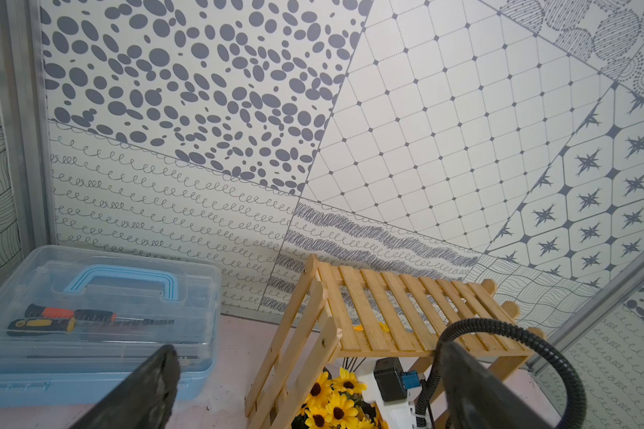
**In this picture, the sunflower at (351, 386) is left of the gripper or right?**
right

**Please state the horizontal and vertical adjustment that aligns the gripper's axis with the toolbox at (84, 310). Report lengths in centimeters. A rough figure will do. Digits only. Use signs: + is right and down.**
-30, 19

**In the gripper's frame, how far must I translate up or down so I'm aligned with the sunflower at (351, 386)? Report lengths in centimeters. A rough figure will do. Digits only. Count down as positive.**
23

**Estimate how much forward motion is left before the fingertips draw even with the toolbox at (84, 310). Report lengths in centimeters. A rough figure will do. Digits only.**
20

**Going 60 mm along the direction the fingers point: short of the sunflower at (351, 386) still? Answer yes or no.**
Yes.

